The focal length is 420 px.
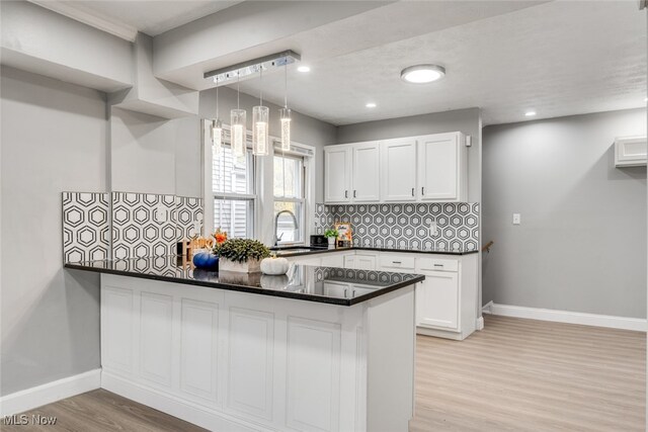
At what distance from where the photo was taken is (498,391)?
3.05m

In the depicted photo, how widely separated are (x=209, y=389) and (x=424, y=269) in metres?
2.83

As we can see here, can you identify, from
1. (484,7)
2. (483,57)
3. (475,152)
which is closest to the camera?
(484,7)

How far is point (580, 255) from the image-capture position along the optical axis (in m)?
5.13

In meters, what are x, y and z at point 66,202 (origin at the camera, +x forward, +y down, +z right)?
(2.84, -0.09, -1.75)

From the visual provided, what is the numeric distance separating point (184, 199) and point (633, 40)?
143 inches

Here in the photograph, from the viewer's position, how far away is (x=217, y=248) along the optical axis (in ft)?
8.39

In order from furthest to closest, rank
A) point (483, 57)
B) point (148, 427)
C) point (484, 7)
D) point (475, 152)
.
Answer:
point (475, 152)
point (483, 57)
point (148, 427)
point (484, 7)

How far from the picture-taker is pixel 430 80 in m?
3.70

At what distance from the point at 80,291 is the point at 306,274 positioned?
1.72 metres

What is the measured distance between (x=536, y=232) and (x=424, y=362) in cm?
273

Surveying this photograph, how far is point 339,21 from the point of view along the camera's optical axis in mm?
2086

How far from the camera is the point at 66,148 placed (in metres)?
2.87

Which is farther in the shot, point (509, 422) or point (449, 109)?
point (449, 109)

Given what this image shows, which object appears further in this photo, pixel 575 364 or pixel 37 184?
pixel 575 364

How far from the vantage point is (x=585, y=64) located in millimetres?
3453

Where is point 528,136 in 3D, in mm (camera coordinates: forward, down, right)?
(5430, -1035, 2640)

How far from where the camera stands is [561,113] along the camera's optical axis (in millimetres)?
5070

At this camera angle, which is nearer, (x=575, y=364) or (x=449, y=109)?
(x=575, y=364)

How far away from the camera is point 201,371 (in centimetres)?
248

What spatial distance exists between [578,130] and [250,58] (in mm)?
4380

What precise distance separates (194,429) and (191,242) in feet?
4.53

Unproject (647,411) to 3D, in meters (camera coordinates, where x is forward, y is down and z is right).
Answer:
(1.36, 0.63, 1.05)
